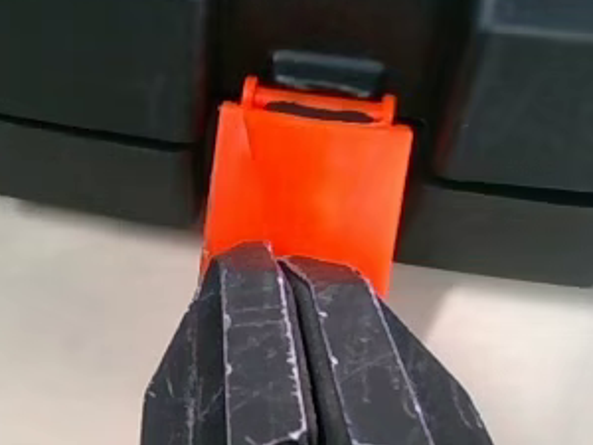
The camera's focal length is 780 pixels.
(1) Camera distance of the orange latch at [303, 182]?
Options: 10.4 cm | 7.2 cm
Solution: 10.4 cm
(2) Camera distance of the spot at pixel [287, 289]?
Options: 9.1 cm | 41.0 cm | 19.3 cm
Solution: 9.1 cm
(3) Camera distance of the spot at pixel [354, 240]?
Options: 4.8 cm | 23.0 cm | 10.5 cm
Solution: 10.5 cm
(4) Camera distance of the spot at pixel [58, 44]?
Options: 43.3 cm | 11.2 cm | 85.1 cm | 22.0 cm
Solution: 11.2 cm
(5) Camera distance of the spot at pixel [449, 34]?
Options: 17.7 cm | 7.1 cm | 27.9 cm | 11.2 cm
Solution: 11.2 cm
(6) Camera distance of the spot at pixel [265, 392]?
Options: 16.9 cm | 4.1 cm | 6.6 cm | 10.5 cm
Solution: 6.6 cm
